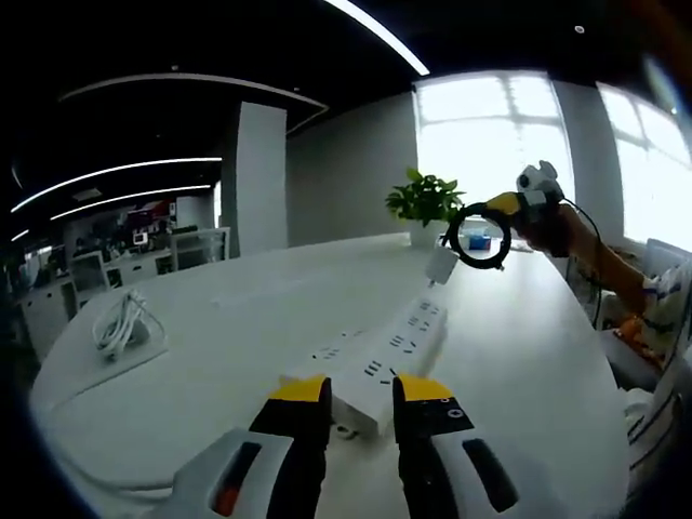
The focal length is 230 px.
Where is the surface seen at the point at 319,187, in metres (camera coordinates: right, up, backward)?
(-0.554, 1.272, -3.280)

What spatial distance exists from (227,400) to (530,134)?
2.680 meters

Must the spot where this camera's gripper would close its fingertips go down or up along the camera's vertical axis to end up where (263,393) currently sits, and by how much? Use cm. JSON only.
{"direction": "down", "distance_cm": 5.3}

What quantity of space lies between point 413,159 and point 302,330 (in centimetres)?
252.6

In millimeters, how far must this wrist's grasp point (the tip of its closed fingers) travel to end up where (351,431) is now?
60

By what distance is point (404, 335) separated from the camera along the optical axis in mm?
208

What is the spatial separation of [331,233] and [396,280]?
2912mm

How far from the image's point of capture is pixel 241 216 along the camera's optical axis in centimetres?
252.9

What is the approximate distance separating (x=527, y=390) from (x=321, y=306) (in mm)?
307

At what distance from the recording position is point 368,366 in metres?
0.165

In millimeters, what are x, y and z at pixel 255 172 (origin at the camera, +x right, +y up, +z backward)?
(-1287, 1271, -2541)

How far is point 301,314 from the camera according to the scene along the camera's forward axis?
13.06 inches

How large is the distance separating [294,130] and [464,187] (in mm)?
2874

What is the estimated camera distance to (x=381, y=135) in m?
2.474

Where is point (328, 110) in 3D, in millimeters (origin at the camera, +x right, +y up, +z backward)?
(-410, 2362, -2747)

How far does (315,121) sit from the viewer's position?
3.035 m

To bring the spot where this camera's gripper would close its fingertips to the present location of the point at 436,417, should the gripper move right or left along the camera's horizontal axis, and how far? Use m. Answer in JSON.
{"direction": "right", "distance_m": 0.032}

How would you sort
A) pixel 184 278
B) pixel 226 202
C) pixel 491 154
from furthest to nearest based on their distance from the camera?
pixel 226 202 > pixel 491 154 > pixel 184 278

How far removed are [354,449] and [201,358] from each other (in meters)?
0.193

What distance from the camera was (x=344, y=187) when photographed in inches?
117.76

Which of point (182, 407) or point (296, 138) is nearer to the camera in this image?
point (182, 407)

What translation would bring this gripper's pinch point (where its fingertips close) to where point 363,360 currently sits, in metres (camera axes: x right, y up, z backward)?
(0.009, -0.019, -0.046)

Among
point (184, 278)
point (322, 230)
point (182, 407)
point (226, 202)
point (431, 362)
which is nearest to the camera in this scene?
point (182, 407)

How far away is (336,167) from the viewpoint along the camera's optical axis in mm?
3004

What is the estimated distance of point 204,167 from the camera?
159.17 inches

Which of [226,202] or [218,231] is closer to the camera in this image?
[218,231]

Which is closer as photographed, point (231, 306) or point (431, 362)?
point (431, 362)
